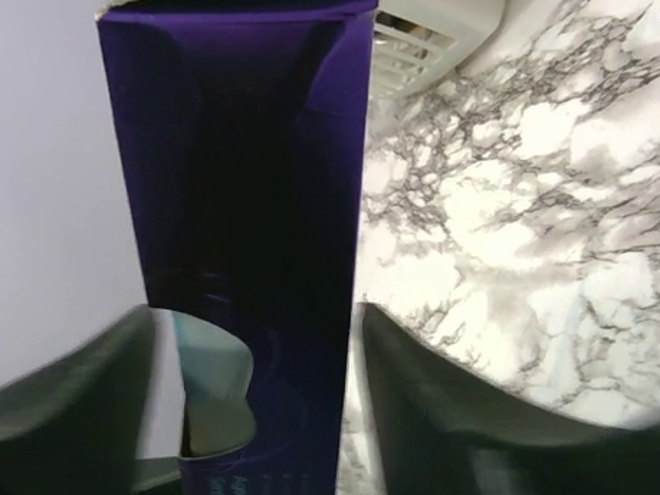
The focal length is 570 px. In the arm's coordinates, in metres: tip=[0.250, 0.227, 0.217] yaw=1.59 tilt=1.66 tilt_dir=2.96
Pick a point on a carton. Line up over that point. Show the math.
Carton: at (236, 39)
Spot straight below the gripper: right of the image
Error right in the image ≈ 0.073 m (as if seen from straight overhead; perspective puts the point's pixel left of the landing spot)
Error up in the image ≈ -0.022 m
Image right, in the arm's axes = (cos(yaw), sin(yaw)) = (cos(1.59), sin(1.59)) = (-0.019, 1.000)
Image up, in the arm's axes = (-sin(yaw), cos(yaw)) = (-1.000, -0.019)
Move = error right × image right + error up × image up = 0.073 × (-0.019, 1.000) + (-0.022) × (-1.000, -0.019) = (0.021, 0.073) m
Goal = tip + move = (0.250, 0.227) + (0.021, 0.073) = (0.271, 0.300) m
Length of the move = √(0.021² + 0.073²) = 0.076 m
Lined up before the move (within 0.02 m)? 0.076 ≥ 0.02, so no
